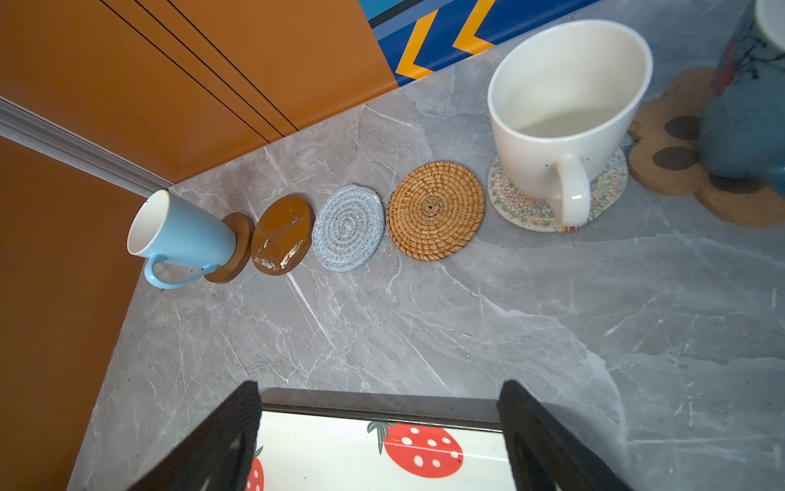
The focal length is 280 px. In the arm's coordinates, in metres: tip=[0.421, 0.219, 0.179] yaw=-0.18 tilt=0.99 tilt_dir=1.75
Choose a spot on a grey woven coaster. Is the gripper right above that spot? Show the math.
Grey woven coaster: at (350, 220)
Spot straight below the gripper: (474, 381)
Error right in the image ≈ -0.124 m
Error up in the image ≈ 0.167 m
Image right, in the arm's axes = (cos(yaw), sin(yaw)) = (cos(-0.18), sin(-0.18)) = (0.984, -0.179)
Image up, in the arm's axes = (-sin(yaw), cos(yaw)) = (0.179, 0.984)
Move = error right × image right + error up × image up = -0.124 × (0.984, -0.179) + 0.167 × (0.179, 0.984) = (-0.092, 0.187) m
Target = tip + move = (0.421, 0.219) + (-0.092, 0.187) = (0.329, 0.406) m
Length of the move = √((-0.092)² + 0.187²) = 0.208 m
Lined up (within 0.02 m)? 0.208 ≥ 0.02, so no
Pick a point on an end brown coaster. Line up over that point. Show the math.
End brown coaster: at (666, 167)
Spot straight below the gripper: (474, 381)
Error right in the image ≈ 0.165 m
Error up in the image ≈ 0.139 m
Image right, in the arm's axes = (cos(yaw), sin(yaw)) = (cos(-0.18), sin(-0.18)) = (0.984, -0.179)
Image up, in the arm's axes = (-sin(yaw), cos(yaw)) = (0.179, 0.984)
Move = error right × image right + error up × image up = 0.165 × (0.984, -0.179) + 0.139 × (0.179, 0.984) = (0.187, 0.107) m
Target = tip + move = (0.421, 0.219) + (0.187, 0.107) = (0.608, 0.326) m
Length of the move = √(0.187² + 0.107²) = 0.215 m
Lined up before moving (within 0.02 m)? 0.215 ≥ 0.02, so no
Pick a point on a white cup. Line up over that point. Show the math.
White cup: at (570, 80)
Spot straight below the gripper: (474, 381)
Error right in the image ≈ 0.107 m
Error up in the image ≈ 0.181 m
Image right, in the arm's axes = (cos(yaw), sin(yaw)) = (cos(-0.18), sin(-0.18)) = (0.984, -0.179)
Image up, in the arm's axes = (-sin(yaw), cos(yaw)) = (0.179, 0.984)
Move = error right × image right + error up × image up = 0.107 × (0.984, -0.179) + 0.181 × (0.179, 0.984) = (0.138, 0.159) m
Target = tip + move = (0.421, 0.219) + (0.138, 0.159) = (0.559, 0.378) m
Length of the move = √(0.138² + 0.159²) = 0.211 m
Lined up before moving (within 0.02 m)? 0.211 ≥ 0.02, so no
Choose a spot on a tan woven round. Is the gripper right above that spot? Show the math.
Tan woven round: at (437, 201)
Spot straight below the gripper: (474, 381)
Error right in the image ≈ -0.014 m
Error up in the image ≈ 0.161 m
Image right, in the arm's axes = (cos(yaw), sin(yaw)) = (cos(-0.18), sin(-0.18)) = (0.984, -0.179)
Image up, in the arm's axes = (-sin(yaw), cos(yaw)) = (0.179, 0.984)
Move = error right × image right + error up × image up = -0.014 × (0.984, -0.179) + 0.161 × (0.179, 0.984) = (0.015, 0.161) m
Target = tip + move = (0.421, 0.219) + (0.015, 0.161) = (0.436, 0.380) m
Length of the move = √(0.015² + 0.161²) = 0.162 m
Lined up (within 0.02 m)? 0.162 ≥ 0.02, so no
